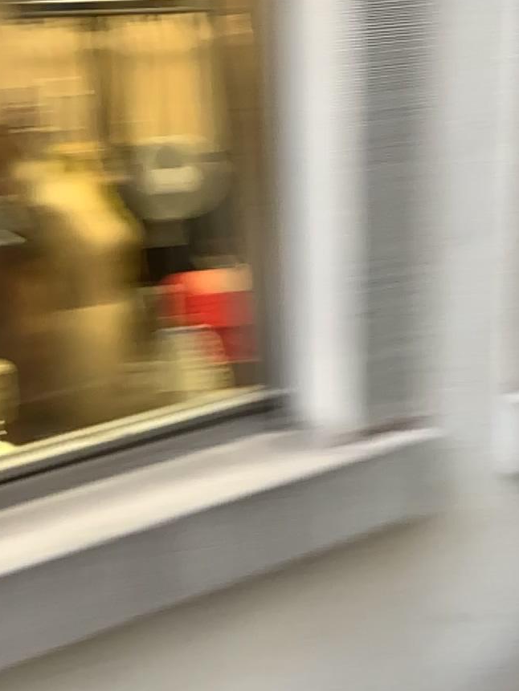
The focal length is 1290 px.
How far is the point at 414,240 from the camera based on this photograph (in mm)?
2051

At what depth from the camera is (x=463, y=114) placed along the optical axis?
2.04 meters

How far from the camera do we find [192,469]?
191cm

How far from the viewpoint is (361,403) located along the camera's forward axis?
206 centimetres

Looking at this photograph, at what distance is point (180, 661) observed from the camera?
6.31ft

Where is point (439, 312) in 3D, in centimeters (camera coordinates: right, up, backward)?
(30, 5, -212)

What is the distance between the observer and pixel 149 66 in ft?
6.58

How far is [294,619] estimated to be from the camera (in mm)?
2055

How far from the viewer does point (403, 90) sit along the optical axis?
1.96 metres

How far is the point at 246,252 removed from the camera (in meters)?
1.88
